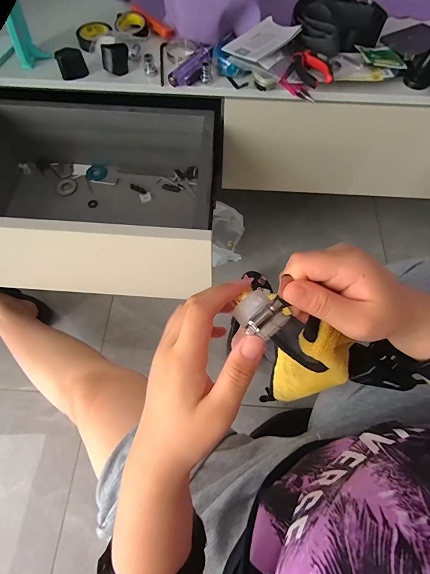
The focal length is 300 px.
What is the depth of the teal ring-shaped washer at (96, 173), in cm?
68.8
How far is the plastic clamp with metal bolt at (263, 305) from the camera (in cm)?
21.1
